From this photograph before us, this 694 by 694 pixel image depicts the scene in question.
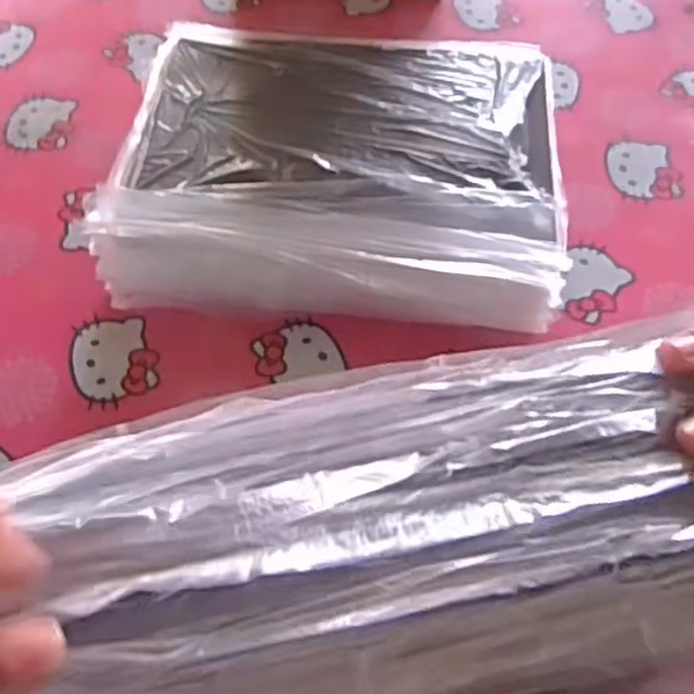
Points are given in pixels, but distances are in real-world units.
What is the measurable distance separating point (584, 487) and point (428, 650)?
58 mm

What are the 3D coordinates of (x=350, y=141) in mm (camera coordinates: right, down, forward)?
(4, -193, 688)

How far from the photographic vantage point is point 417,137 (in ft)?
2.28

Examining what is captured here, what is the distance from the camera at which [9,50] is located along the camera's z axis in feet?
2.81

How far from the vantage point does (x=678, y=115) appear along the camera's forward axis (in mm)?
809

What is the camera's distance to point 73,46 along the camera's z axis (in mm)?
860

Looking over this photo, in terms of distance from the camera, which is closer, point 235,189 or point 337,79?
point 235,189

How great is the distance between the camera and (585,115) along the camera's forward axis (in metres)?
0.80

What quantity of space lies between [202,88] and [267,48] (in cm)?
8.4

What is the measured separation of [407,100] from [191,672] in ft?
2.05

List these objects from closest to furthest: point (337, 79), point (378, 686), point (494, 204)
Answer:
point (378, 686) → point (494, 204) → point (337, 79)

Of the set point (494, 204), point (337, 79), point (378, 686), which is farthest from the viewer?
point (337, 79)

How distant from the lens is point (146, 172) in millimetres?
673

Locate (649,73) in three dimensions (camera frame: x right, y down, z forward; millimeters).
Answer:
(343, -313, 838)

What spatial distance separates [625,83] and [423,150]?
29.7cm

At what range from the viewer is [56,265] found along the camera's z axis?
0.71 meters

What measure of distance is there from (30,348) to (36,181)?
197mm

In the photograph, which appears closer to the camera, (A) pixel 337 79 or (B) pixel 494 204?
(B) pixel 494 204

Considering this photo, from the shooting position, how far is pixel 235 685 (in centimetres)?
19.0

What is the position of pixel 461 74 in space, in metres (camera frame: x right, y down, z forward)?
(0.115, -0.274, 0.736)

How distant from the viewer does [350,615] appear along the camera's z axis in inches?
7.51

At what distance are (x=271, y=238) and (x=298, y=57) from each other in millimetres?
232
